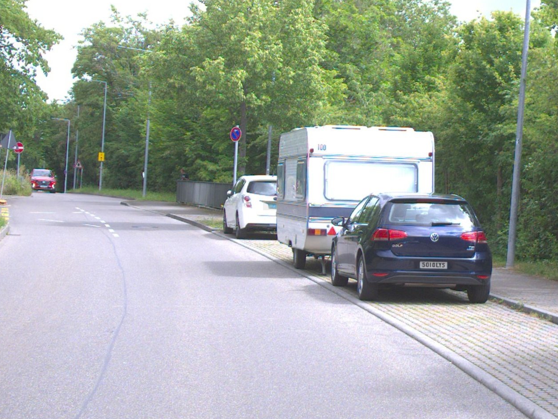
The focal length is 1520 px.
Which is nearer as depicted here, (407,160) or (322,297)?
(322,297)

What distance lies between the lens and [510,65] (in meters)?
30.9

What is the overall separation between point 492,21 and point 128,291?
13431mm

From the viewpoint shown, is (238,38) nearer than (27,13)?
Yes

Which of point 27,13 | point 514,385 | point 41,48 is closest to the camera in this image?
point 514,385

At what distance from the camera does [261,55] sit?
43.7 metres

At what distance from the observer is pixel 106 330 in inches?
643

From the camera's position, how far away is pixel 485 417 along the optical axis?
10410 millimetres

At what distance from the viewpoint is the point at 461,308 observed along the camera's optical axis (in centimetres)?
1933

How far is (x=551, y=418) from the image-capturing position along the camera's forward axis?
10093 mm

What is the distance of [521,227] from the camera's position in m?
31.1

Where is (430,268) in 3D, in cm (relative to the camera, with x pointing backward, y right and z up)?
(-1973, 198, -76)

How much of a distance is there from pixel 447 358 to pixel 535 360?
0.82 m

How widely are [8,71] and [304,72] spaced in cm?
2471

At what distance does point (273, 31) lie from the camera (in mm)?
44040

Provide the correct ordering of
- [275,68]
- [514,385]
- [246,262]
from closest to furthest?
[514,385], [246,262], [275,68]

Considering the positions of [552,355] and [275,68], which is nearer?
[552,355]

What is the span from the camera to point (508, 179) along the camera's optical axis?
1330 inches

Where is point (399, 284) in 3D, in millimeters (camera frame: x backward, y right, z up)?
(-19815, 1580, -971)

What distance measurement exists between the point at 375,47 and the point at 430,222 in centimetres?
4265

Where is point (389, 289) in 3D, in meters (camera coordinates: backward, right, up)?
(-20.03, 1.47, -1.05)

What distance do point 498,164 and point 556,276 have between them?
8078mm

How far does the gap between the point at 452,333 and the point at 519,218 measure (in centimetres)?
1592
